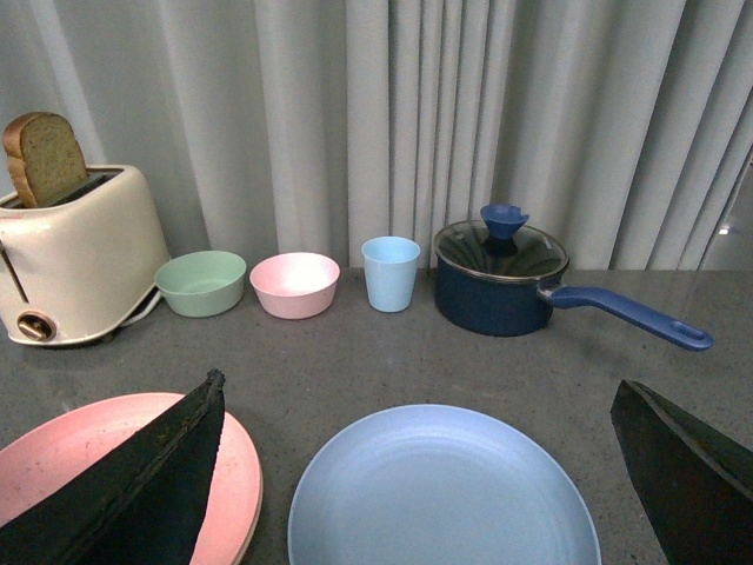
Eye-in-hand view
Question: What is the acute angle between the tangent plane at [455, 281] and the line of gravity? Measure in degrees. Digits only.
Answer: 6

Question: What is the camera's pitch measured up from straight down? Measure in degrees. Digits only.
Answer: 59

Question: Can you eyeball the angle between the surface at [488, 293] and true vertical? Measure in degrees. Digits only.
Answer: 5

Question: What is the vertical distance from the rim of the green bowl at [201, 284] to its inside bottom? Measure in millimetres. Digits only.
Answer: 34

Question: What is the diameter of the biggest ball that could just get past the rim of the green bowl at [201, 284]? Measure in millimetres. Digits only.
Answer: 109

